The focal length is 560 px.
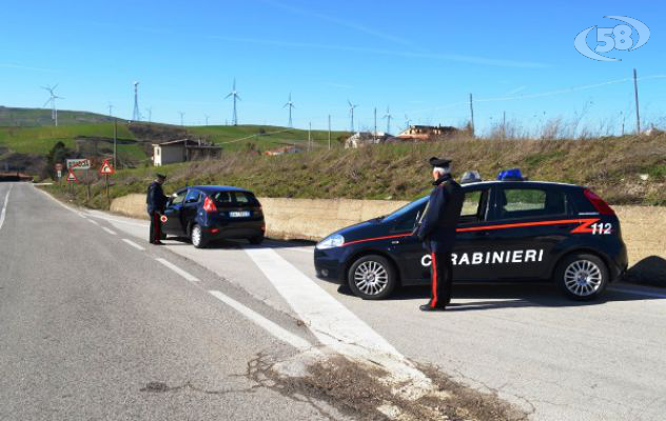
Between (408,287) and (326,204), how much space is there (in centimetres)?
771

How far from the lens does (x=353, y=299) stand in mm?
7332

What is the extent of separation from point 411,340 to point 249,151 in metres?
28.6

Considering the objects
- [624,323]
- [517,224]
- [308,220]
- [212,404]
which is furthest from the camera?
[308,220]

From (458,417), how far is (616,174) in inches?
411

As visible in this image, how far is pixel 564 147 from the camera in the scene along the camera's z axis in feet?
51.6

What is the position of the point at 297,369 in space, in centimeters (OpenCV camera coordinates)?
(-28, 129, 454)

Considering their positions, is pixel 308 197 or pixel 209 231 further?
pixel 308 197

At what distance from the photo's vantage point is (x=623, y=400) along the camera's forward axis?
12.9 feet

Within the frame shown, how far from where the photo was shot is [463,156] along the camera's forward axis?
18.2 m

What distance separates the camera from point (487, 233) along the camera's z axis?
23.2 ft

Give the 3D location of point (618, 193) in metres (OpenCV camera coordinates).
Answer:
(5.74, -0.35, 11.32)

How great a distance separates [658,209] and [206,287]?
6934 mm

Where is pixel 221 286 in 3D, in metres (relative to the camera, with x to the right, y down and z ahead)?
(-1.61, 1.11, 8.16)

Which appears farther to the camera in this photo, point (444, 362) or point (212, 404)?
point (444, 362)

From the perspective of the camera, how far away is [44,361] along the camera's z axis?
4789mm

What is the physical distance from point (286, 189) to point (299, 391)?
17.8 m

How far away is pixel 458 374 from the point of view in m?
4.43

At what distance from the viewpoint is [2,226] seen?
1975 cm

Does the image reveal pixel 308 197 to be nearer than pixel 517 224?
No

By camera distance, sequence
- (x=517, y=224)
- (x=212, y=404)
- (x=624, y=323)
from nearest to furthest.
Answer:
(x=212, y=404) < (x=624, y=323) < (x=517, y=224)

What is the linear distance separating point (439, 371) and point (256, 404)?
1.52m

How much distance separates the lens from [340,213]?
15031 mm
